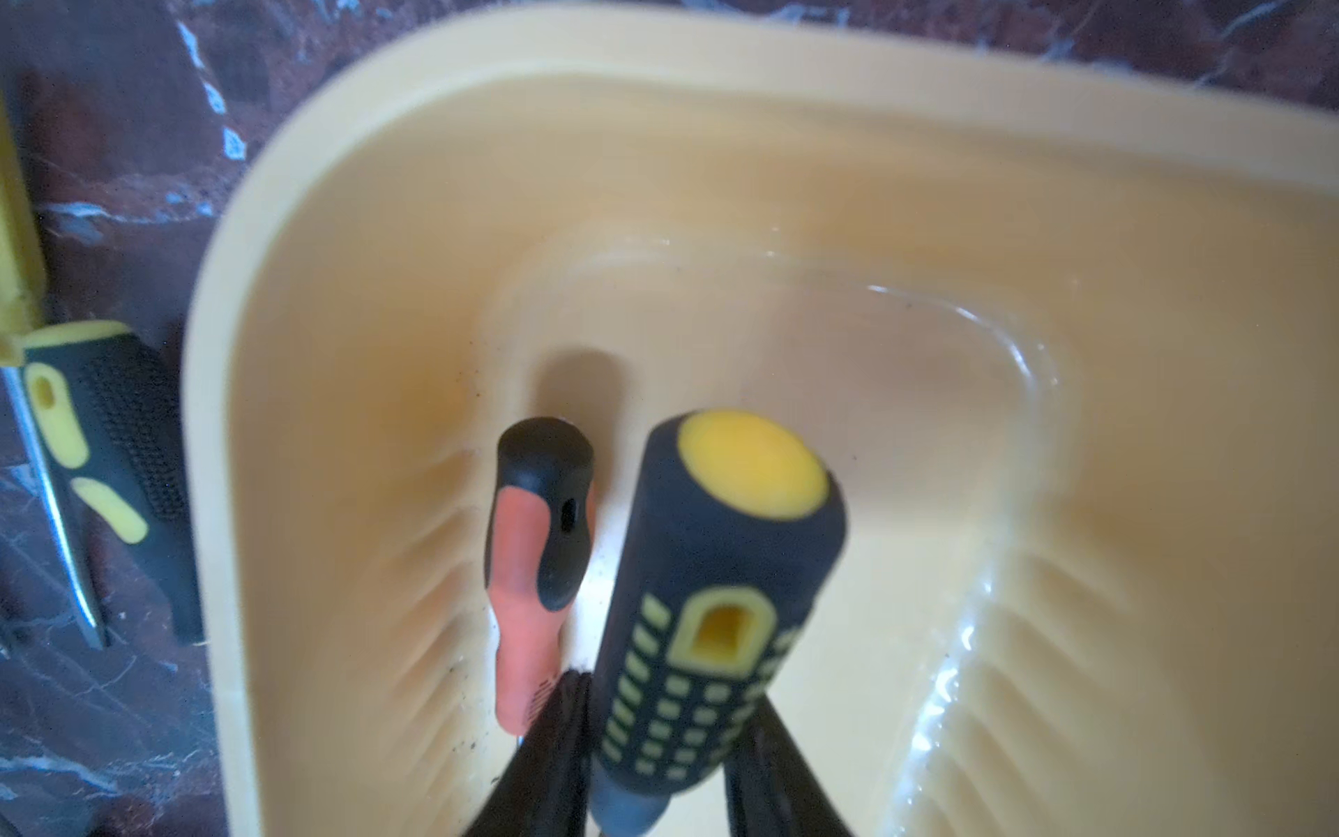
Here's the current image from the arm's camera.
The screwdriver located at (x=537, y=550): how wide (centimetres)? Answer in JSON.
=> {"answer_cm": 2.2}
